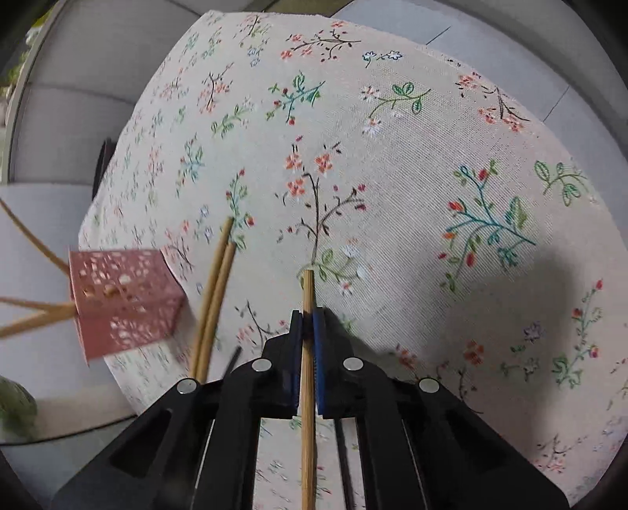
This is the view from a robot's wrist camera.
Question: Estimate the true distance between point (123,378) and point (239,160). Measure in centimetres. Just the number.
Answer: 45.2

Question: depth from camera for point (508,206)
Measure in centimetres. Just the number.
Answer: 7.3

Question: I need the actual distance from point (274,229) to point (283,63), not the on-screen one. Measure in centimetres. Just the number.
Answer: 12.0

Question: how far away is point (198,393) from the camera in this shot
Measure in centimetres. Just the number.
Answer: 6.6

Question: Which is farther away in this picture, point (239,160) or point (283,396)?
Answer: point (239,160)

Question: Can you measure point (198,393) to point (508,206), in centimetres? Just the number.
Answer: 13.8

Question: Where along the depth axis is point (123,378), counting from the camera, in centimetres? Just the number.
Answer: 31.2

